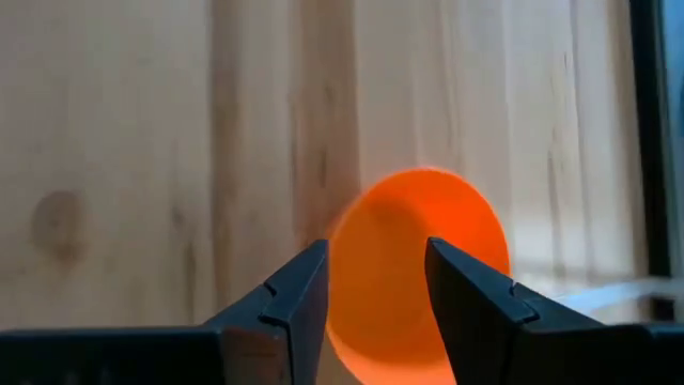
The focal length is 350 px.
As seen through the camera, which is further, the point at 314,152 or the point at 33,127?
the point at 314,152

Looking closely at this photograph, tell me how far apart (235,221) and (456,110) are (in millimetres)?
184

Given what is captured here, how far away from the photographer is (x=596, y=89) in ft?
1.158

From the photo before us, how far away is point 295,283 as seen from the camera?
0.240 feet

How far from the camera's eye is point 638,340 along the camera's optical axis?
0.037 metres

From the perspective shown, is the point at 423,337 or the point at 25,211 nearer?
the point at 25,211

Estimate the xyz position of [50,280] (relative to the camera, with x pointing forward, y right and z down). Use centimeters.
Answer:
(15.2, -13.2, 3.9)

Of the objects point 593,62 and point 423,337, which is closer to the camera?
point 423,337

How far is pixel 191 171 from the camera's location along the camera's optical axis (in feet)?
0.593

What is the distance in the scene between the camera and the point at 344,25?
0.228 m

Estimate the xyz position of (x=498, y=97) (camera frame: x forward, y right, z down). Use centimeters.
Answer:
(28.9, 12.7, -8.0)

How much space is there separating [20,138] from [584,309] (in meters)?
0.423

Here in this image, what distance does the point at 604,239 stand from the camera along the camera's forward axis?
0.342m

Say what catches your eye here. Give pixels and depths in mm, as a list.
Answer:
- bowl [416,266]: 234 mm

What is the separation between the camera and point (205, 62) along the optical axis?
18.8cm

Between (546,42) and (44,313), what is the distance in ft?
1.357

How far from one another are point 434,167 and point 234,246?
0.490 feet

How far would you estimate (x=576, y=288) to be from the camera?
12.51 inches
